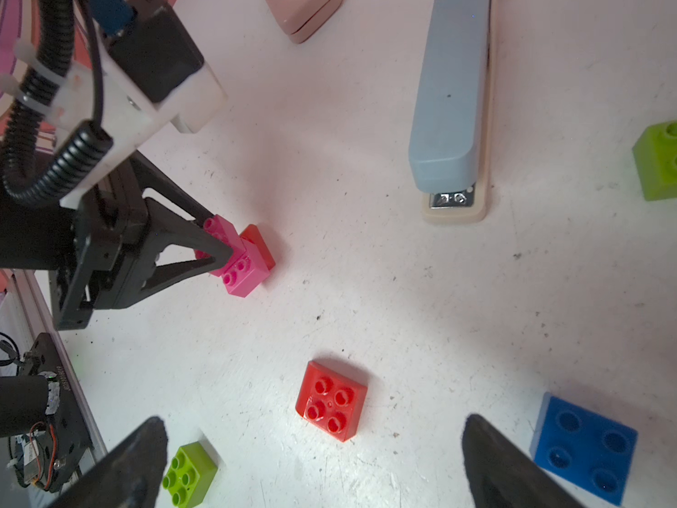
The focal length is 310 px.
**Question:** I need to know: is the surface at x=7, y=203 nearer the camera than the surface at x=557, y=254 is?
**Answer:** Yes.

**Question:** What is the distance between the camera and the surface at x=177, y=75? Report lengths in millimeters.
**Answer:** Approximately 144 mm.

**Question:** does the surface at x=124, y=375 sit further than 600 mm away from the lens
**Answer:** No.

**Question:** Quick one: depth of the surface at x=545, y=302? Report lengths in millimeters.
**Answer:** Approximately 186 mm.

**Question:** Give the depth of the surface at x=281, y=417 relative to the camera. Report lengths in millimeters.
**Answer:** Approximately 236 mm.

**Question:** Does the surface at x=555, y=117 lie beyond 500 mm of the camera?
**Answer:** No.

**Question:** Between the surface at x=557, y=254 and the surface at x=555, y=117, what's the distance? Report lengths in millimeters.
**Answer:** Approximately 86 mm.

